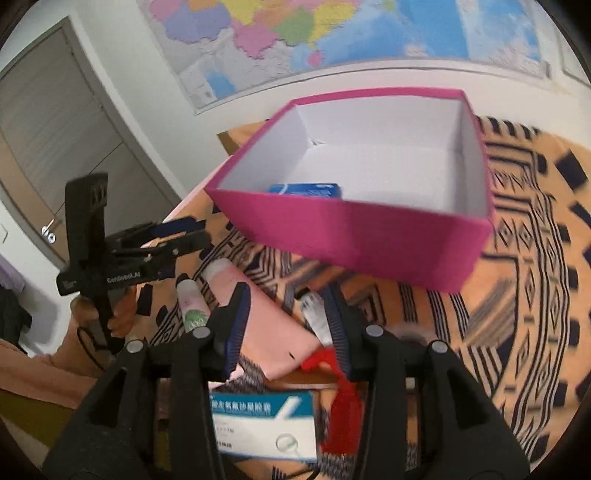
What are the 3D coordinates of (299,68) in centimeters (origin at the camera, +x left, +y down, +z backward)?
(-2.5, -32.1, -36.0)

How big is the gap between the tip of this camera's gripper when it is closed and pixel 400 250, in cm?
9.6

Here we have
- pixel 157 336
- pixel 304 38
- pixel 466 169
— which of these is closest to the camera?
pixel 466 169

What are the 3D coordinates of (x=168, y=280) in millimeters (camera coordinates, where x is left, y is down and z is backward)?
(197, 81, -339)

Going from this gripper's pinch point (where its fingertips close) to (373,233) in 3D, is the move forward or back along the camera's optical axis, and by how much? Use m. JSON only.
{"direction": "forward", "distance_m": 0.034}

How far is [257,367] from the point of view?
198 mm

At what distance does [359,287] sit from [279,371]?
0.370ft

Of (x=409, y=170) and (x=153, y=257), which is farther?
(x=409, y=170)

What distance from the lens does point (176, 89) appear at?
0.612m

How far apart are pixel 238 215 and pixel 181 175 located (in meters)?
1.173

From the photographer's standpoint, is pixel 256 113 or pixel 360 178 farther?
pixel 256 113

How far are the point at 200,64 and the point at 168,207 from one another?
1094 mm

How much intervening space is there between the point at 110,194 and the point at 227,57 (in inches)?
43.82

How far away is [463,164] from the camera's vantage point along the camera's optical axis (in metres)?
0.245

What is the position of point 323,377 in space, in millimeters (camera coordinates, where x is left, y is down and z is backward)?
(-32, 125, -166)

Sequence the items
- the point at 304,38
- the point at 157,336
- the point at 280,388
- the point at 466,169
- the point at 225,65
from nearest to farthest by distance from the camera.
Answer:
the point at 280,388
the point at 466,169
the point at 157,336
the point at 304,38
the point at 225,65

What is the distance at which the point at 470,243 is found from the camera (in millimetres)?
112

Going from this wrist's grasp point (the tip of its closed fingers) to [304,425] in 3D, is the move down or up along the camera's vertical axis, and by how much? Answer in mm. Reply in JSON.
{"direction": "down", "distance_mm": 114}

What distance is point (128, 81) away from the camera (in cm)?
71.7

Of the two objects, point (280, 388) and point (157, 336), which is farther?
point (157, 336)

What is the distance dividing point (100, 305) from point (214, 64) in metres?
0.588

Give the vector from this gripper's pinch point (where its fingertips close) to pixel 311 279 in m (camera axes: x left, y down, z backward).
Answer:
(-0.026, 0.015, -0.116)

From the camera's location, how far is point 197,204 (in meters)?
0.474

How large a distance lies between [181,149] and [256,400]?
108.2cm

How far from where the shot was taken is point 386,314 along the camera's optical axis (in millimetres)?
186

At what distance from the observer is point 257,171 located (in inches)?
12.96

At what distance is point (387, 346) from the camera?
6.4 centimetres
